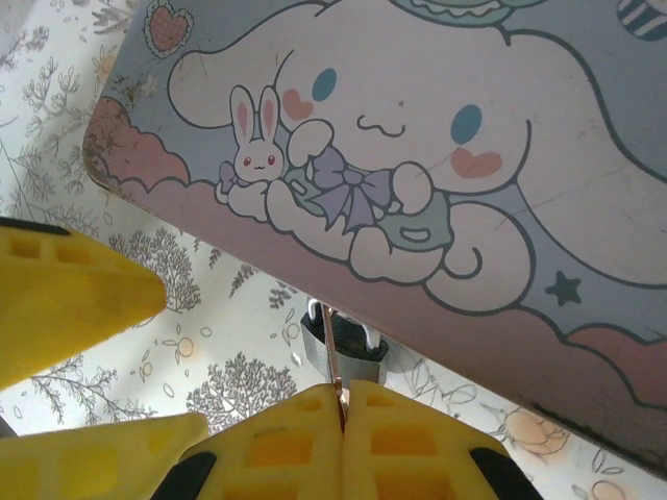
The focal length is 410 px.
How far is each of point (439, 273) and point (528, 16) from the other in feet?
0.17

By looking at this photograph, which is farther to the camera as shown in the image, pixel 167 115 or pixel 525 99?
pixel 167 115

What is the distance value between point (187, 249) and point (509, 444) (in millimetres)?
160

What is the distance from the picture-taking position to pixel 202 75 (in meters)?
0.11

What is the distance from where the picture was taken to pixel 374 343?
0.14 m

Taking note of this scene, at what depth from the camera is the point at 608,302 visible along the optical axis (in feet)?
0.22

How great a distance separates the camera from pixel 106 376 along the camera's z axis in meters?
0.21

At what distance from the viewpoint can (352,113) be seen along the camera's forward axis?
0.09 meters

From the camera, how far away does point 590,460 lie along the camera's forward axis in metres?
0.13

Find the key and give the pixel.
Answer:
(330, 349)

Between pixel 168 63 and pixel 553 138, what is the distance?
10.1 centimetres

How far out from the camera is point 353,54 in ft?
0.30

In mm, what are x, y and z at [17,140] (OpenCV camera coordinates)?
(-207, -71, 261)

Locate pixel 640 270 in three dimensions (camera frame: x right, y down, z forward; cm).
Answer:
(5.0, 0.3, 6.6)

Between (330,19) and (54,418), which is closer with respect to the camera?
(330,19)

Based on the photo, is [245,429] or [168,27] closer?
[245,429]

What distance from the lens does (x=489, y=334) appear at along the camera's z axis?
2.94 inches

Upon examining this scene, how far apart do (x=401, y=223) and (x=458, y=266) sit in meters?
0.01
